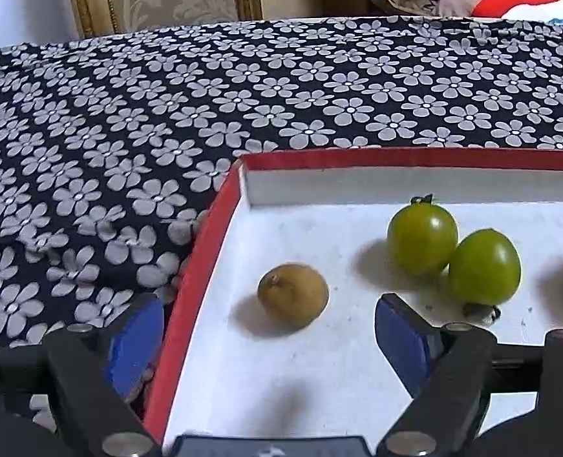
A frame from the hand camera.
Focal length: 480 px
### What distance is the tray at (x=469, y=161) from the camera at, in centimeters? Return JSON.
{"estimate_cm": 25.0}

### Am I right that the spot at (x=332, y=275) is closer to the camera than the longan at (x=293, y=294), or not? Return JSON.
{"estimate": false}

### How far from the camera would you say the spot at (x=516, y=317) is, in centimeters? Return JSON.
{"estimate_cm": 20.7}

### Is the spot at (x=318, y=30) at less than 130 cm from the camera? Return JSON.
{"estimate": true}

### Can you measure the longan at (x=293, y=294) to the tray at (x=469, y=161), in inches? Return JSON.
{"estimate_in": 4.9}

